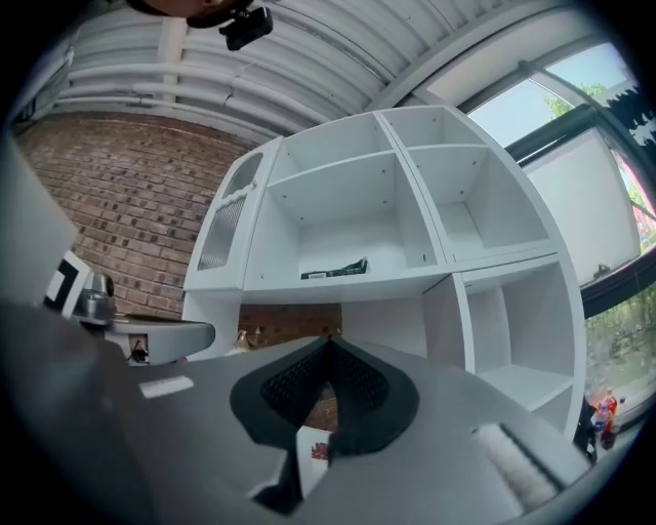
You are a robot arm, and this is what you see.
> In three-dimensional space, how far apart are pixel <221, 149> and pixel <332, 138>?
90.5 cm
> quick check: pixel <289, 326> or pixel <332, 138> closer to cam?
pixel <332, 138>
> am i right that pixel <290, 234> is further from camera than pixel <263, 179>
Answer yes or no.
yes
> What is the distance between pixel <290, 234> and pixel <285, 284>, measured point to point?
30.2 cm
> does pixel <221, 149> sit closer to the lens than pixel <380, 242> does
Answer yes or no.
no
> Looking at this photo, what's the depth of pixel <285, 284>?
28.8 cm
